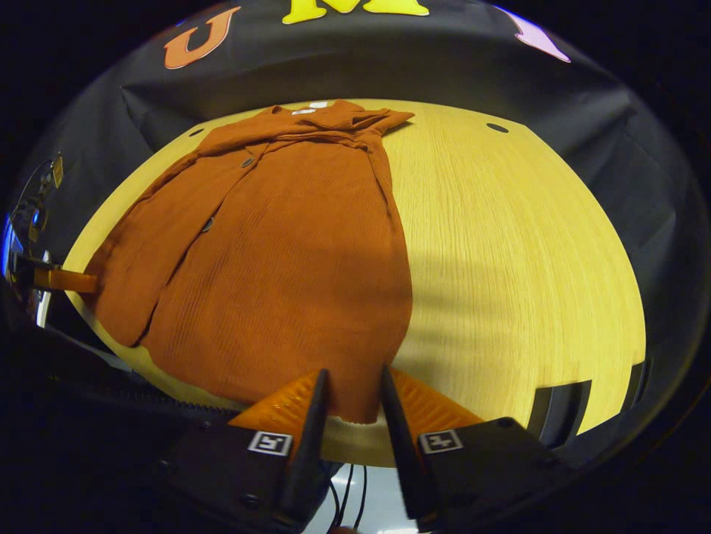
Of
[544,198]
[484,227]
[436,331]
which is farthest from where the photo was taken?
[544,198]

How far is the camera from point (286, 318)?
0.16 metres

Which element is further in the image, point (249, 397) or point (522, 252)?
point (522, 252)

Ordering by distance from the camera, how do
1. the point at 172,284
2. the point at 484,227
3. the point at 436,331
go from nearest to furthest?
1. the point at 436,331
2. the point at 172,284
3. the point at 484,227

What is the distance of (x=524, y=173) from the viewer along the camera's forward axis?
26.5 cm

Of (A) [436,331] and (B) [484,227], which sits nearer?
(A) [436,331]

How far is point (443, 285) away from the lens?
170 mm

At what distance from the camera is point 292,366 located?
138 mm

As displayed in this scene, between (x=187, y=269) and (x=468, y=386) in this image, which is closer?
(x=468, y=386)

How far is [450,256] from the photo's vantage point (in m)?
0.18

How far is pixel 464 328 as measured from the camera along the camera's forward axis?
0.15 m

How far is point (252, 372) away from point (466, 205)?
0.26 meters

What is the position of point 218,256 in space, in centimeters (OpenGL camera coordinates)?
(-12.4, 1.2, -18.9)

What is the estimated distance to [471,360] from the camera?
0.14 metres

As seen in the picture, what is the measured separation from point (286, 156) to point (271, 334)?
27.1 cm

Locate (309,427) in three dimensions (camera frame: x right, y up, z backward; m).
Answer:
(-0.019, -0.075, -0.075)

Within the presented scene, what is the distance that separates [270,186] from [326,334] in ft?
0.65

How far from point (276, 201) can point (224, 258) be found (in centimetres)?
8.7

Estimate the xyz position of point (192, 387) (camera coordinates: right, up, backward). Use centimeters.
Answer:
(-12.6, -10.4, -12.7)

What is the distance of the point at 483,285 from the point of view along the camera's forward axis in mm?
168

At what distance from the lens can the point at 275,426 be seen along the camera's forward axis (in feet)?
0.24

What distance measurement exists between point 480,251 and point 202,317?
0.24 m

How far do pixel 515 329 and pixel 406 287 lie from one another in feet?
0.32
